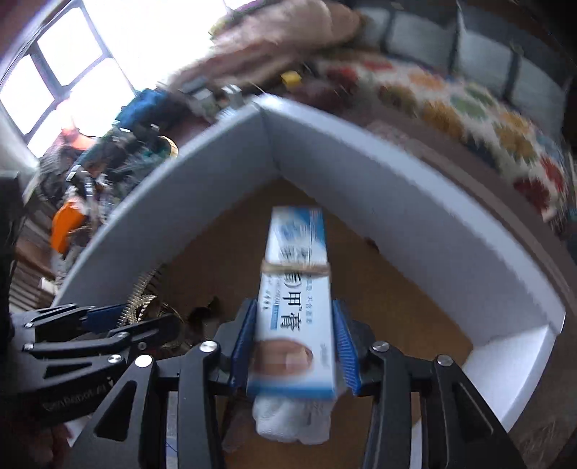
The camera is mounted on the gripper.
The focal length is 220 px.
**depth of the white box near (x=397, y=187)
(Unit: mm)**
The depth at the white box near (x=397, y=187) is 122 mm.

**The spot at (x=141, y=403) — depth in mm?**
The spot at (x=141, y=403) appears at a camera distance of 43 mm.

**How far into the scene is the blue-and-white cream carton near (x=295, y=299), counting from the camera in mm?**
The distance between the lens and the blue-and-white cream carton near (x=295, y=299) is 110 mm.

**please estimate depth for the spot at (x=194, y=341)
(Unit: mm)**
In this image, the depth of the spot at (x=194, y=341) is roughly 154 mm.

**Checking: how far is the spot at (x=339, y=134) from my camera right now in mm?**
The z-distance from the camera to the spot at (x=339, y=134) is 134 mm.

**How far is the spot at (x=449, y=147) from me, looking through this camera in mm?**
The spot at (x=449, y=147) has a depth from the camera of 239 mm.

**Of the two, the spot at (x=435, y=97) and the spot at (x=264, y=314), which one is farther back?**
As for the spot at (x=435, y=97) and the spot at (x=264, y=314), the farther away is the spot at (x=435, y=97).

